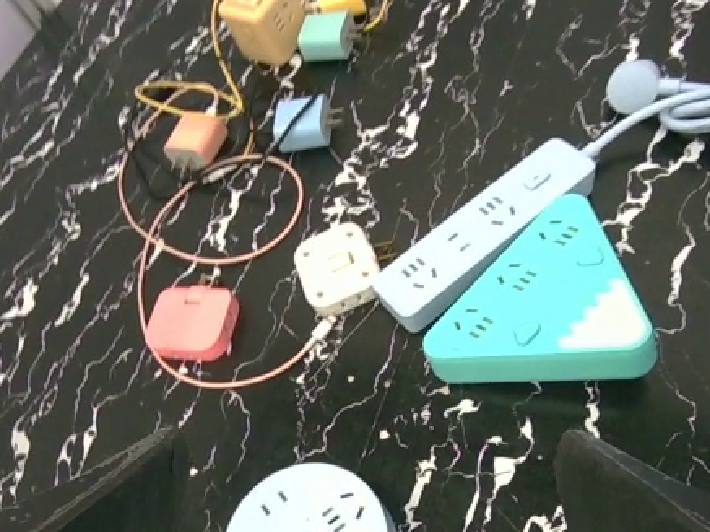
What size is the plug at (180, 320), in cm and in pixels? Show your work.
Real span ≈ 6.8 cm
Endpoints: (150, 319), (235, 324)
Apparent span = √((235 − 150)² + (324 − 319)²) = 85 px
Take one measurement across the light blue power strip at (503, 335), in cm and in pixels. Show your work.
Real span ≈ 12.8 cm
Endpoints: (433, 371), (625, 274)
Apparent span = √((625 − 433)² + (371 − 274)²) = 215 px
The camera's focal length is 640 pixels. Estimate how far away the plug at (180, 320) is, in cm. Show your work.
Depth = focal length × real span / apparent span = 640 × 6.8 / 85 = 51.2 cm
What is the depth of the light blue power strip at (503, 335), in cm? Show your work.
Depth = focal length × real span / apparent span = 640 × 12.8 / 215 = 38.1 cm
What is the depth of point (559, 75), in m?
0.519
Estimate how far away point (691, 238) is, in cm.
42.3
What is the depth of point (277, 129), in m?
0.534
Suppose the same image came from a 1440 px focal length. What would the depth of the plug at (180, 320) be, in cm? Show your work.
Depth = focal length × real span / apparent span = 1440 × 6.8 / 85 = 115.2 cm
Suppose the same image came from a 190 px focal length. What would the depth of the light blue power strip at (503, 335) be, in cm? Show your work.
Depth = focal length × real span / apparent span = 190 × 12.8 / 215 = 11.3 cm
